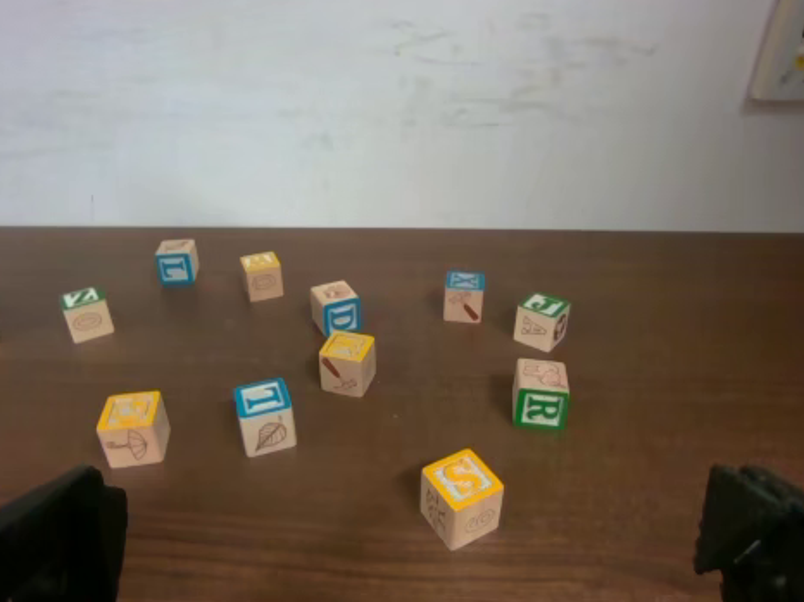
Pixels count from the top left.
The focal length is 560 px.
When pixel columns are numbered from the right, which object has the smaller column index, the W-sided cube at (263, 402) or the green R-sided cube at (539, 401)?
The green R-sided cube.
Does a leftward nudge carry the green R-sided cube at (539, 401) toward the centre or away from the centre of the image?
Toward the centre.
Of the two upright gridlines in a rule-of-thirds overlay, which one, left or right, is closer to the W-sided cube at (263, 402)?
Left.
